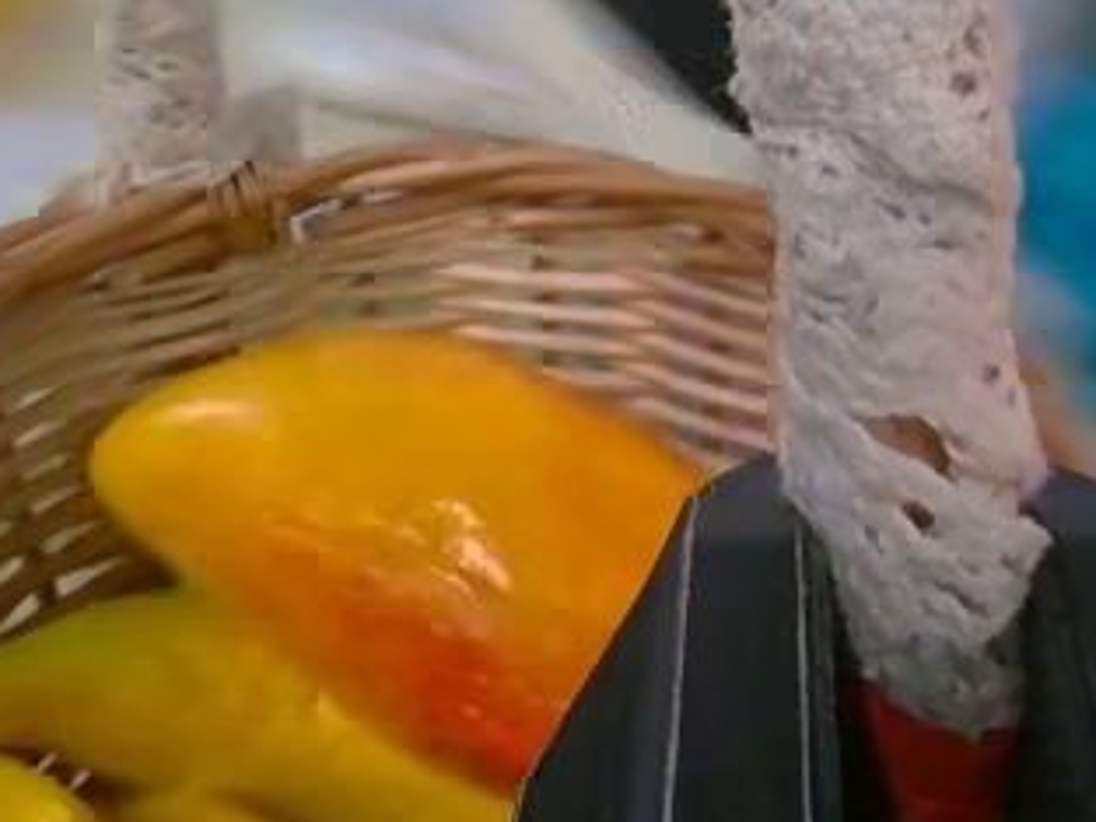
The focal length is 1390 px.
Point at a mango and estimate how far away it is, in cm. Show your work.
Position in the image: (411, 508)
Edge pixels: (287, 650), (471, 344)
Span in the image = sqrt((471 - 287)^2 + (650 - 344)^2) = 357 px
Real span: about 5.2 cm
Distance = focal length * real span / span in the image = 1390 * 5.2 / 357 = 20.2 cm
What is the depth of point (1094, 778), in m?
0.064
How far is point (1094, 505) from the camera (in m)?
0.077
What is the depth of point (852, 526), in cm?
7.4
